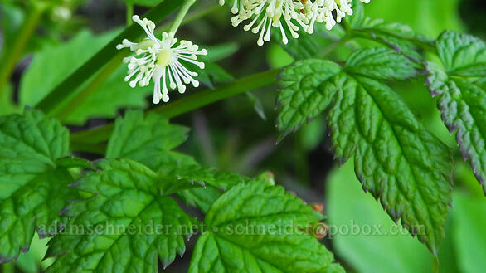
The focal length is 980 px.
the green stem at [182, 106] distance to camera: 165mm.
